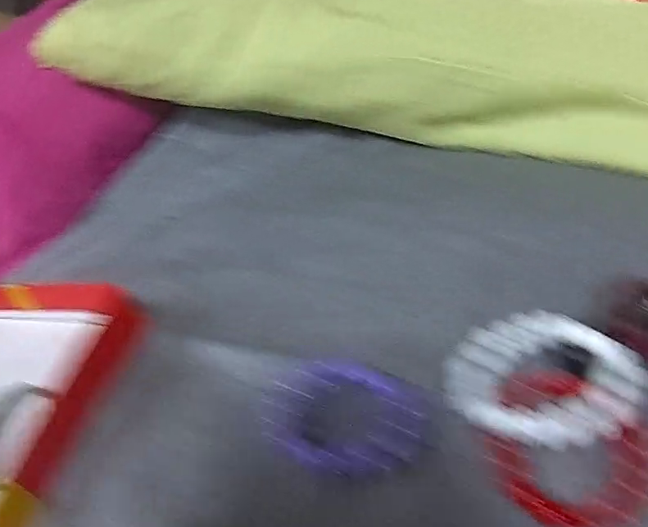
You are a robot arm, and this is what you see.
farther object (the surface at <541, 108> | the surface at <221, 95>) - The surface at <221, 95>.
the grey bed @ <341, 227> depth (from camera) - 306 millimetres.
nearer of the surface at <646, 24> and the surface at <544, 340> - The surface at <544, 340>.
